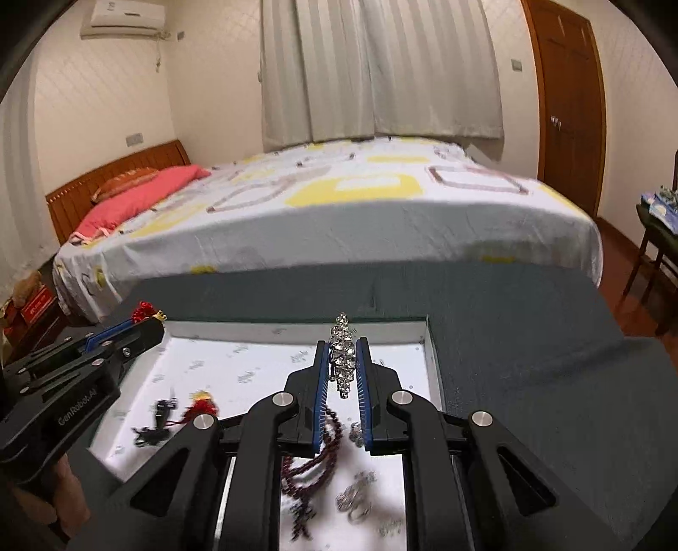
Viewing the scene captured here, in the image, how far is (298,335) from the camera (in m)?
0.26

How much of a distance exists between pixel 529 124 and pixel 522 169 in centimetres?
36.6

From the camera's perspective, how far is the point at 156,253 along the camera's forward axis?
0.52 meters

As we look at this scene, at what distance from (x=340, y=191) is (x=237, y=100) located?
1.75 meters

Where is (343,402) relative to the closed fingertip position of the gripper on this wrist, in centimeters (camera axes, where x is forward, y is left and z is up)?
(7.6, 0.1, -6.3)

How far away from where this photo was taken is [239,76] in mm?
1353

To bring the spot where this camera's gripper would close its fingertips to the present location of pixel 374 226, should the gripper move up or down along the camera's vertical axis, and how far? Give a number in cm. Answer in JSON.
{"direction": "up", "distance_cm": 12.9}

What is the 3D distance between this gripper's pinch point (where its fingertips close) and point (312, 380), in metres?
0.04

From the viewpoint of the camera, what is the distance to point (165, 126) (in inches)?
59.35

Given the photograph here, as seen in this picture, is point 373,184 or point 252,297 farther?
point 373,184

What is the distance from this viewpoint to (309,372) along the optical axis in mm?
97

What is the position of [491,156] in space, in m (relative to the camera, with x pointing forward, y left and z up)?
(1.455, -1.052, 0.906)

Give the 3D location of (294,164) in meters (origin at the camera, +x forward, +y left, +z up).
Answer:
(0.976, 0.199, 0.495)

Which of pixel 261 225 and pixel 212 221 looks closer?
pixel 261 225

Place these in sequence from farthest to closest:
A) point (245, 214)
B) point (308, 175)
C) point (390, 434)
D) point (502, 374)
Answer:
1. point (308, 175)
2. point (245, 214)
3. point (502, 374)
4. point (390, 434)

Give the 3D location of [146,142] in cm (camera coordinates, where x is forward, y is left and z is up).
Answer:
(135.9, 152.5, 111.1)

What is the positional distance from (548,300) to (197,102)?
94.53 inches

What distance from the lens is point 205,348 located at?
0.28 metres

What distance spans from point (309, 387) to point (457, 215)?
1.222ft

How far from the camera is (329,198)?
0.44 meters

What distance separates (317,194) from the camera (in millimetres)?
484

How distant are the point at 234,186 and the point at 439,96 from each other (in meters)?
1.36

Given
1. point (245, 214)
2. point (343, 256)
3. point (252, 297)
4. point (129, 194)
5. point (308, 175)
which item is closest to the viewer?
point (252, 297)

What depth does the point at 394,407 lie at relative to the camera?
0.245 feet

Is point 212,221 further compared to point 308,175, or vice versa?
point 308,175

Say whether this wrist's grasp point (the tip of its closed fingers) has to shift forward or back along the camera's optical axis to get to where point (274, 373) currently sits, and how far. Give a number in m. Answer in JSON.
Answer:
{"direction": "forward", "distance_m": 0.109}

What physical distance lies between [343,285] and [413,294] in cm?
10.1
